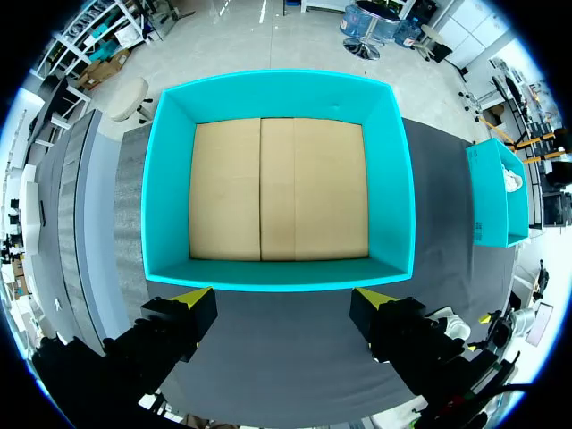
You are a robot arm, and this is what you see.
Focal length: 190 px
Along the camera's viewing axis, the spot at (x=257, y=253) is 33.8 cm out.
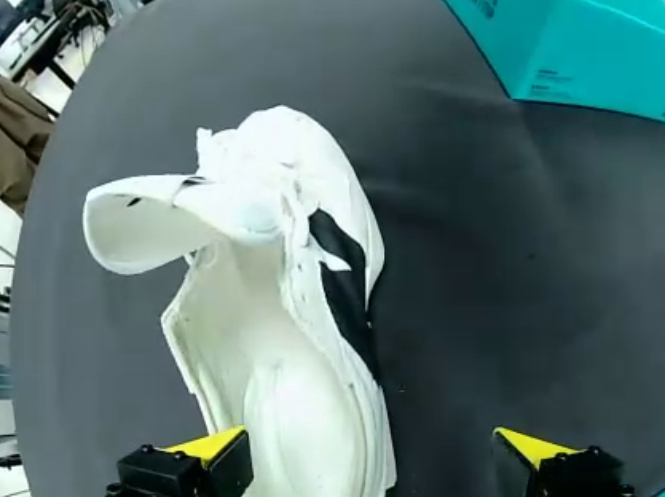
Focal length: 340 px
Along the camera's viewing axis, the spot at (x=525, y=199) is 23.7 cm out.
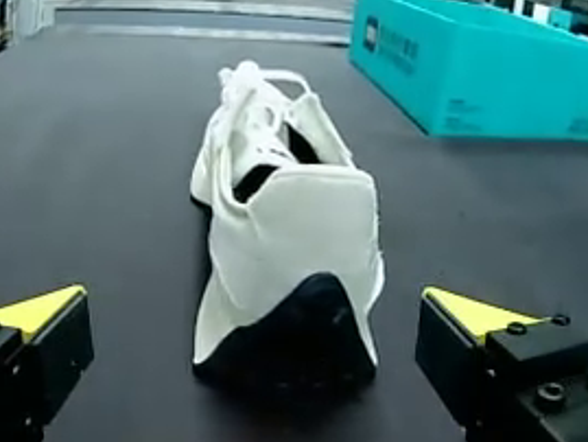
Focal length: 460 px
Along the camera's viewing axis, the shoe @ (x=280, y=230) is 17.7 cm out.
